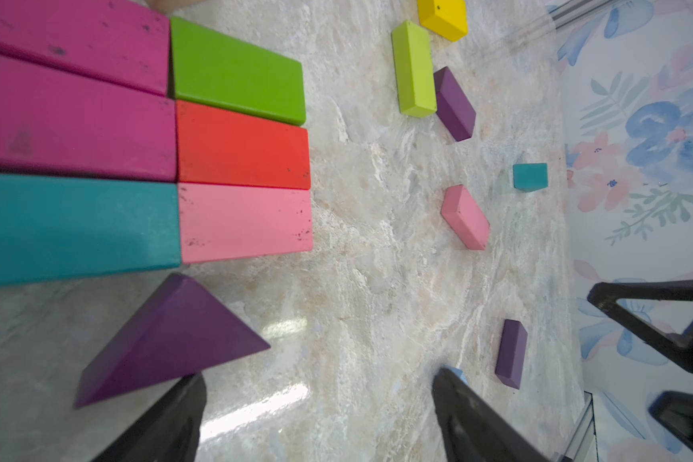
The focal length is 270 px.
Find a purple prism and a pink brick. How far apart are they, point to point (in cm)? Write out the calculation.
Purple prism: at (455, 112), depth ≈ 23.6 cm
Pink brick: at (461, 211), depth ≈ 22.8 cm
Difference in the image plane ≈ 8.3 cm
Depth difference = 23.6 - 22.8 = 0.8 cm
Total distance = √(difference in the image plane² + depth difference²) = √(8.3² + 0.8²) = 8.3 cm
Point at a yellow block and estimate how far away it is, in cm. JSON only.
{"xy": [440, 4], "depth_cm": 22.9}
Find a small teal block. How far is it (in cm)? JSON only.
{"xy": [28, 228], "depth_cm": 7.6}
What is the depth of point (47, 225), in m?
0.078
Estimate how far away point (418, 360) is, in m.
0.205
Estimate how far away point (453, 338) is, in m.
0.238
